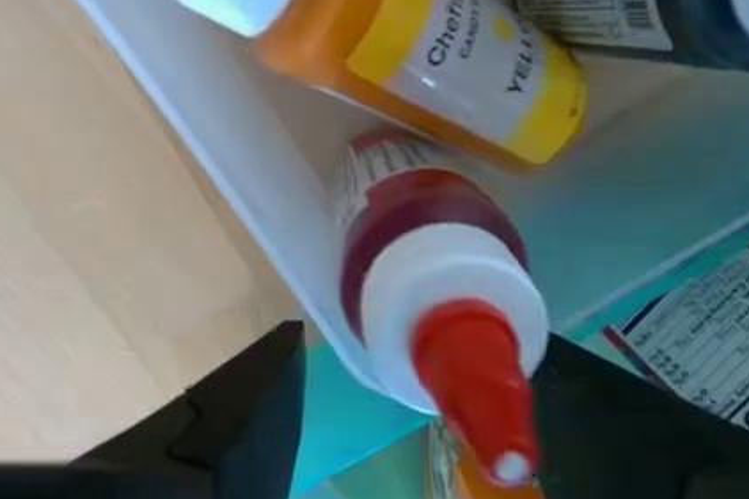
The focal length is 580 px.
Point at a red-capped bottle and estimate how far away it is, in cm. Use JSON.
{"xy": [442, 300], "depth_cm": 7.9}
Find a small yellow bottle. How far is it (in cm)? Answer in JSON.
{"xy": [364, 15], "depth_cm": 11.3}
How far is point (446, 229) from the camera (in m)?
0.086
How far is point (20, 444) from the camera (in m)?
0.197
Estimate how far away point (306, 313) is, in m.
0.189
